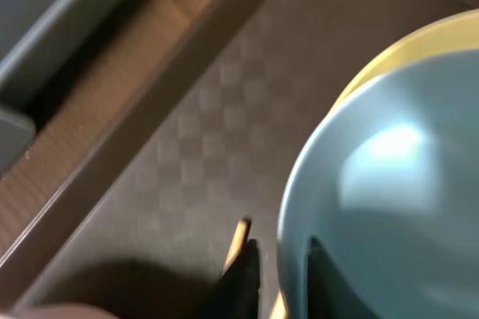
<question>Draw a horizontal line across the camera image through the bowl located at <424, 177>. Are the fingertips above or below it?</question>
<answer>In the camera image, the fingertips are below the bowl located at <424, 177>.</answer>
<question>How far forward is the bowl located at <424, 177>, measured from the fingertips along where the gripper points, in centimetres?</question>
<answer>I'd say 3.4 centimetres.</answer>
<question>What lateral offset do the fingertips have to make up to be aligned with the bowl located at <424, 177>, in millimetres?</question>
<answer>Estimate: 60 millimetres right.</answer>
